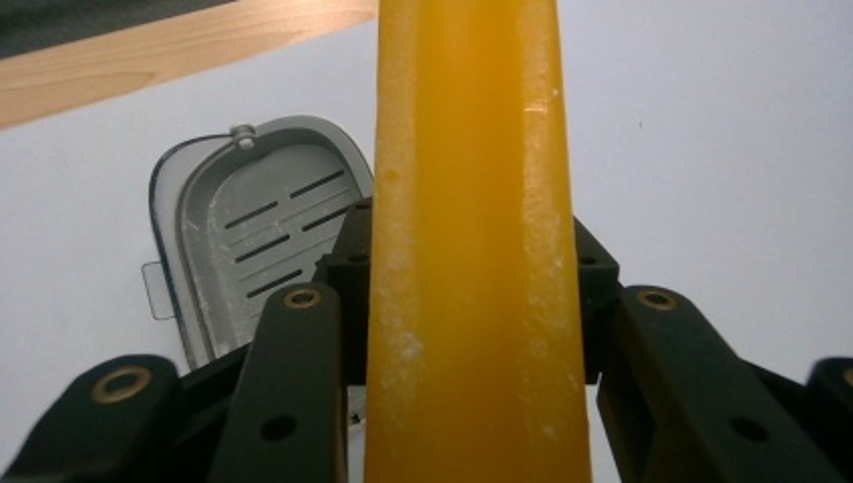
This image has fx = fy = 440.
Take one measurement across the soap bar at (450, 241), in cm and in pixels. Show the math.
Physical span ≈ 3.4 cm
Opposite edges: (375, 241), (572, 241)
Span in pixels = 572 − 375 = 197 px
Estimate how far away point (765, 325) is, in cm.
23.2
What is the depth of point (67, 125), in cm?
21.9
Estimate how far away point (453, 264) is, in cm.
7.3
